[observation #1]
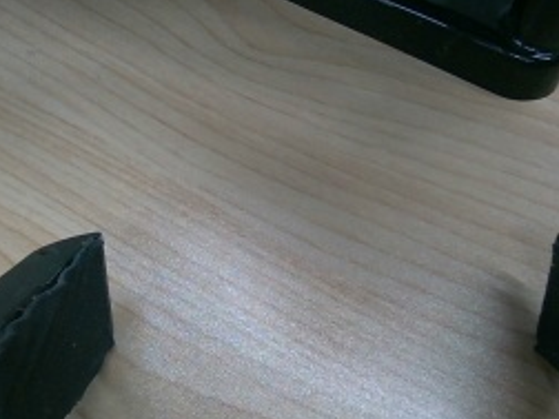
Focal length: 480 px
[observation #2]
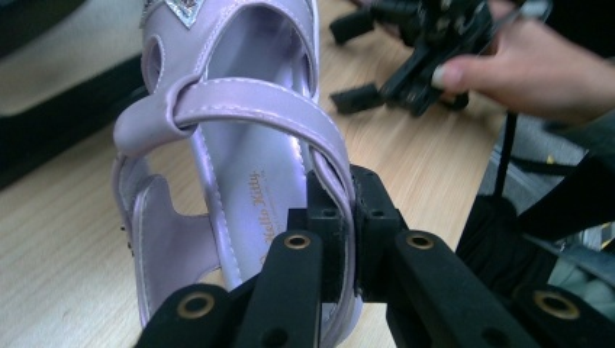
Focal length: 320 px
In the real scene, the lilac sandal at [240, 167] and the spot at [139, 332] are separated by 11 cm, point to point.
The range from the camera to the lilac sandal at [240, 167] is 13 cm.
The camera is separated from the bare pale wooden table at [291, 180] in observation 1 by 12 cm.
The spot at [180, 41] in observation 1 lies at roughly 14 cm from the camera.
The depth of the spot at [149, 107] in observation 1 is 13 cm.
